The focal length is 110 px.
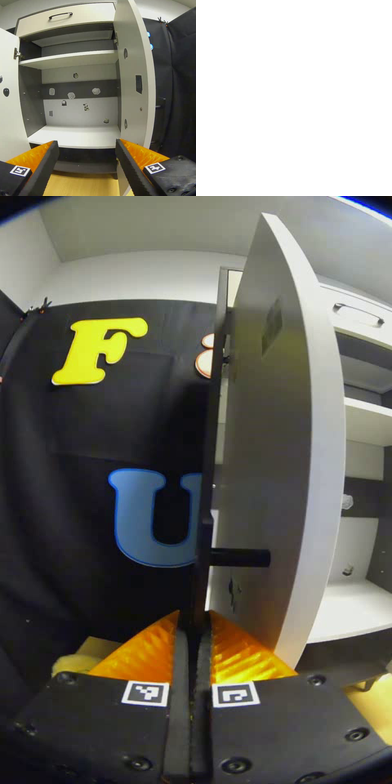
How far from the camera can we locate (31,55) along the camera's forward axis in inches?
15.56

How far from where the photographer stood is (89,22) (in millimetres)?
268

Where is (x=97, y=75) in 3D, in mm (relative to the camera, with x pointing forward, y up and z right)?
(507, 120, -1)

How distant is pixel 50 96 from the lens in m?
0.53

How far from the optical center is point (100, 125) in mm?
542

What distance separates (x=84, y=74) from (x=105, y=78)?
0.10 meters

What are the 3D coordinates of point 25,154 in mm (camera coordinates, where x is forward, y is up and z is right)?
(81, -70, -74)

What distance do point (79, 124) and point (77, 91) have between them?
0.19 m

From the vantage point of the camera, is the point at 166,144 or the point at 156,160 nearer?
the point at 156,160

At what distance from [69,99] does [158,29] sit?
2.375ft

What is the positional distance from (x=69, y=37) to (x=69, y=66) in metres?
0.16

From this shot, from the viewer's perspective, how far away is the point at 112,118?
54.4cm

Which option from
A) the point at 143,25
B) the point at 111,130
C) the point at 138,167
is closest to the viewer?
the point at 138,167

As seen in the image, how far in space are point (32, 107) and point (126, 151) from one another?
1.537 ft

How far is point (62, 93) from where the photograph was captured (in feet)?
1.73

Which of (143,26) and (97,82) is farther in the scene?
(97,82)

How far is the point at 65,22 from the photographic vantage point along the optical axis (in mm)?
268

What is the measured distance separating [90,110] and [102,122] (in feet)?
0.29

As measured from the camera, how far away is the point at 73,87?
52.0 cm

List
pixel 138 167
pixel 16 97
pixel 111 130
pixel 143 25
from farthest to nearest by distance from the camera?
pixel 111 130
pixel 16 97
pixel 143 25
pixel 138 167

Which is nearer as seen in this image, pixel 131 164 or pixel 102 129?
pixel 131 164

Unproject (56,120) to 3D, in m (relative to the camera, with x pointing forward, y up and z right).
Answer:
(0.554, -0.139, -0.217)

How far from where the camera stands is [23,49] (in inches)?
13.12
